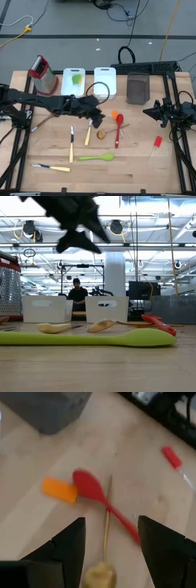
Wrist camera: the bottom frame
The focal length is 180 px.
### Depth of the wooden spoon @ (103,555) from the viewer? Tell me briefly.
Looks like 26.8 cm.

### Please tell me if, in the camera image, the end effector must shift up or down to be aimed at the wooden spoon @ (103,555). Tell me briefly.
In the picture, down.

